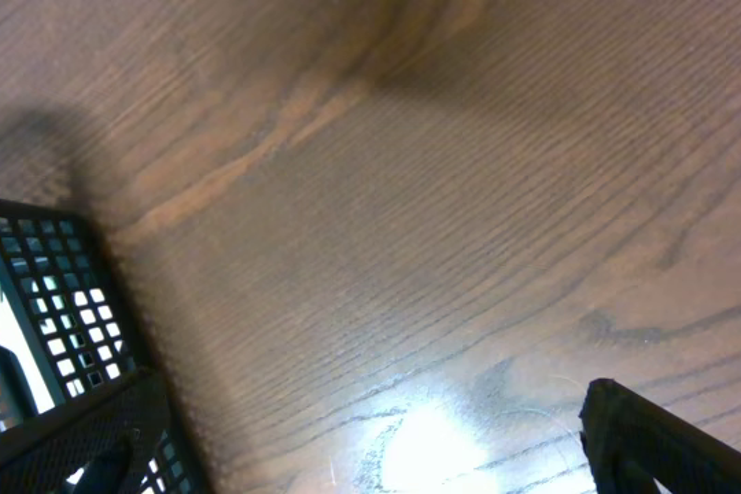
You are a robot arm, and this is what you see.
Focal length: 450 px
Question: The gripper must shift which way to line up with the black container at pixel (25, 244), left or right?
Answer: Left

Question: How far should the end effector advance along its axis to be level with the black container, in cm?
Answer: 15.2 cm

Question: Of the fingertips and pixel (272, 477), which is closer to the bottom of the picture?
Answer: Pixel (272, 477)

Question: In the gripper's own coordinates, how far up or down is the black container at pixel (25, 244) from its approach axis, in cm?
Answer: 3.2 cm down

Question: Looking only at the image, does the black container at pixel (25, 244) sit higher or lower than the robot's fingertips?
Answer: Higher

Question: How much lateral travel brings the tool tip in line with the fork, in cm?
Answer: 26.3 cm to the left

